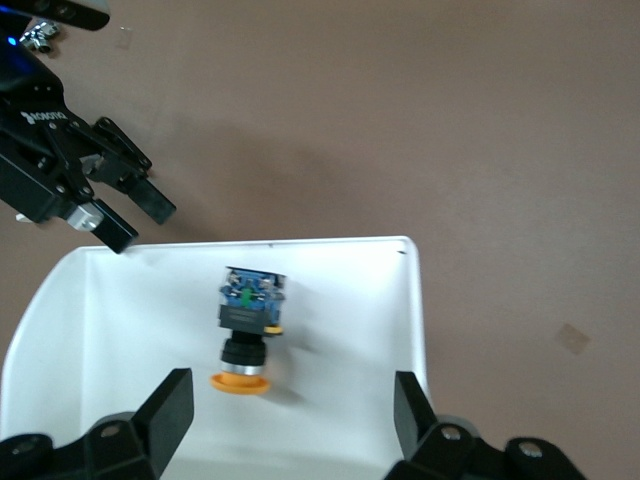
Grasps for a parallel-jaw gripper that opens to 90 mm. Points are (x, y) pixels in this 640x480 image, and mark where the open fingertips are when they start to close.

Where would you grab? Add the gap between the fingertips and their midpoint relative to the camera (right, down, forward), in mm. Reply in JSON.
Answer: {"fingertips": [[209, 310], [307, 342]], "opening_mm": 75, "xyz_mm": [-46, 60, 272]}

